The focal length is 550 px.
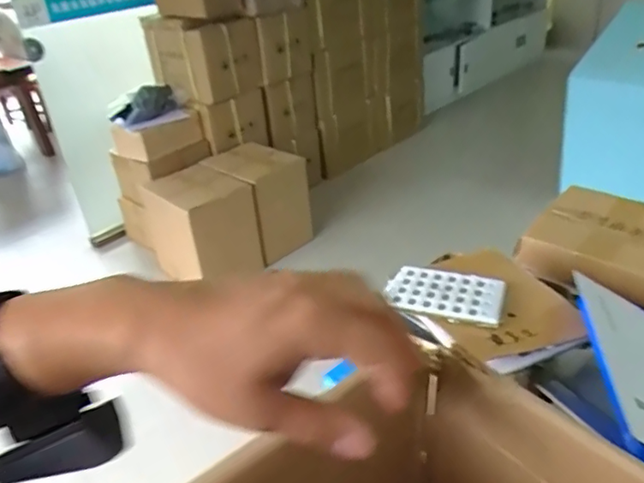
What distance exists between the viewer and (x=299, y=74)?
8.382 feet

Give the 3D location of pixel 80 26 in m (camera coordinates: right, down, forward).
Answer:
(-0.905, -0.809, 2.047)

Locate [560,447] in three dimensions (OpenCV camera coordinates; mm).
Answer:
(139, 120, 318)

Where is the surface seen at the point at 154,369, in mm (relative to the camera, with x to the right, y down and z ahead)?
(-77, 59, 250)

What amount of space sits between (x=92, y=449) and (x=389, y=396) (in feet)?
0.512

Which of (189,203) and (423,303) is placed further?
(189,203)

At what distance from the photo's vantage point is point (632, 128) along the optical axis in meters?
2.115

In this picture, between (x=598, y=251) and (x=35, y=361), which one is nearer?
(x=35, y=361)

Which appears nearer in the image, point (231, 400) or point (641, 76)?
point (231, 400)

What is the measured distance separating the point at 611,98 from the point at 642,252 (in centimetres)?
150.5

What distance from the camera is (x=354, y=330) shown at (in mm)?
270

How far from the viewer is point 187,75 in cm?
230.9

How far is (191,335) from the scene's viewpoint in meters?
0.248

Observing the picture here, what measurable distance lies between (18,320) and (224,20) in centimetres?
215.5

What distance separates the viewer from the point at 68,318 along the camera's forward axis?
0.262m

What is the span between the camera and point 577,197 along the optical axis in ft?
3.319

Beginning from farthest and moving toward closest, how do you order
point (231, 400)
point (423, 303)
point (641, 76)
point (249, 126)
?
point (249, 126) > point (641, 76) > point (423, 303) > point (231, 400)

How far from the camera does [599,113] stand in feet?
7.148

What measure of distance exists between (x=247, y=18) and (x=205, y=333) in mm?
2247

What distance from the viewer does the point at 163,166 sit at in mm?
2360

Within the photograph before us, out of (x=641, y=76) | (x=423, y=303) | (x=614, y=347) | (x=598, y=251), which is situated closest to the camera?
(x=614, y=347)

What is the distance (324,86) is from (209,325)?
8.596 ft

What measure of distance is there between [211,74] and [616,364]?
207.5cm
